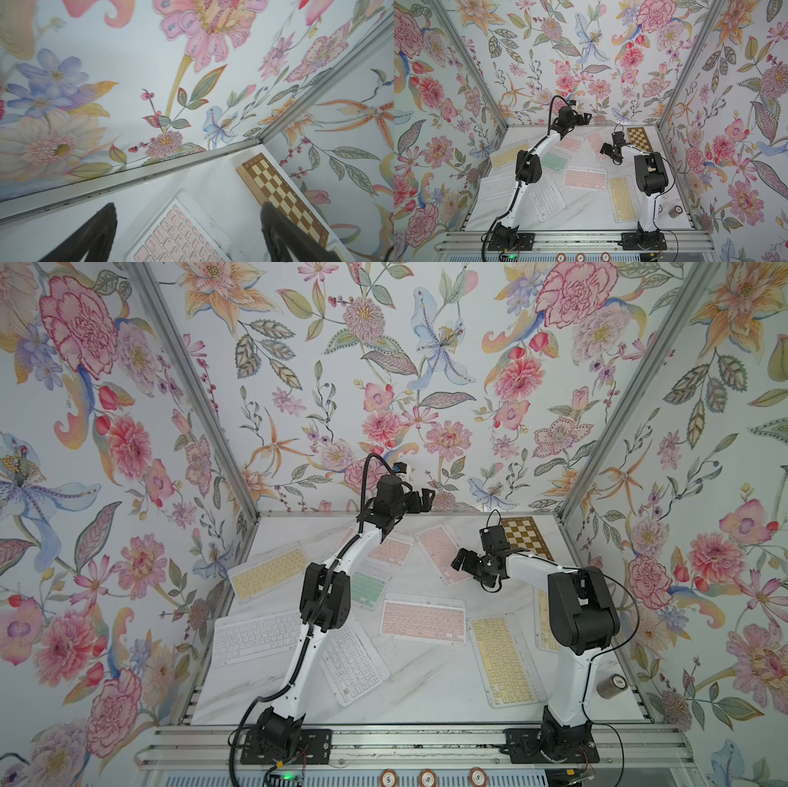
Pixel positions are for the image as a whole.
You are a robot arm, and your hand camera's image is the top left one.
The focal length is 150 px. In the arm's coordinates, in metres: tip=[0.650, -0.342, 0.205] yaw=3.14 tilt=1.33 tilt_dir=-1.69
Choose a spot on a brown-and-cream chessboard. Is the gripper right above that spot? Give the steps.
Brown-and-cream chessboard: pixel (277, 188)
Spot straight below the gripper: (134, 259)
Gap right in the image ~ 0.335 m
Gap up in the image ~ 0.154 m
Image right, in the arm's axes = (cos(yaw), sin(yaw)) = (cos(3.14), sin(3.14)) = (-1.000, 0.002)
Image up, in the arm's axes = (-sin(yaw), cos(yaw)) = (-0.002, -1.000)
Move = gap right * image right + gap up * image up = 0.335 * (-1.000, 0.002) + 0.154 * (-0.002, -1.000) = (-0.335, -0.153) m
Target = tip + move = (0.650, -0.342) + (-0.335, -0.153) = (0.315, -0.495) m
Distance to move = sqrt((-0.335)**2 + (-0.153)**2) = 0.368 m
Lined up (within 0.02 m)? 0.368 >= 0.02, so no
